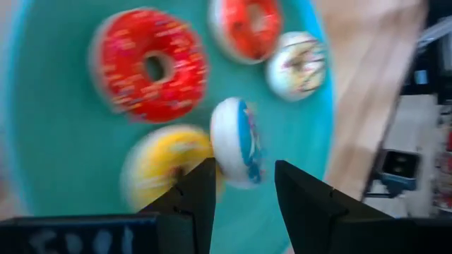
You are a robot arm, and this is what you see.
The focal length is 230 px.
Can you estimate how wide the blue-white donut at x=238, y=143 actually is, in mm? Approximately 20 mm.
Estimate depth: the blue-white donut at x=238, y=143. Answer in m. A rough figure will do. Approximately 0.09 m.
